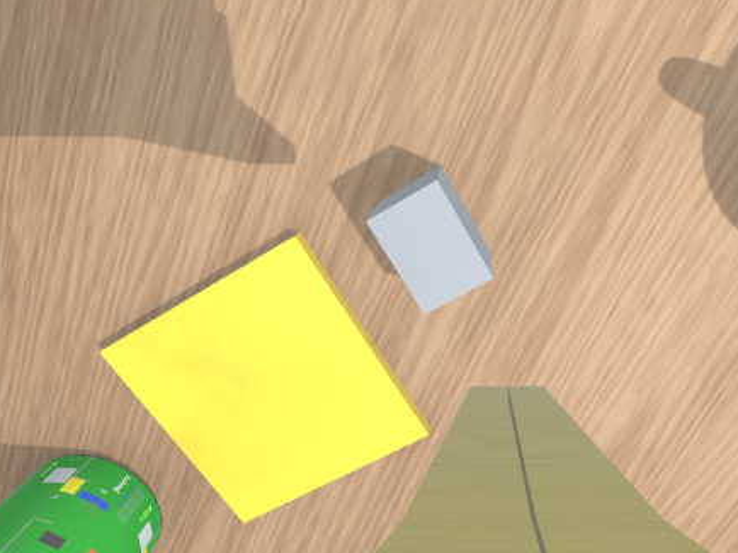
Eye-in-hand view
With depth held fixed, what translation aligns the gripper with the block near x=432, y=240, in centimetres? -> left 1.8 and up 0.8
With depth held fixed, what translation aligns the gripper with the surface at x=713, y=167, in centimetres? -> right 8.7 and up 2.9
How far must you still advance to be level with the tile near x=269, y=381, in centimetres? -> 13.1
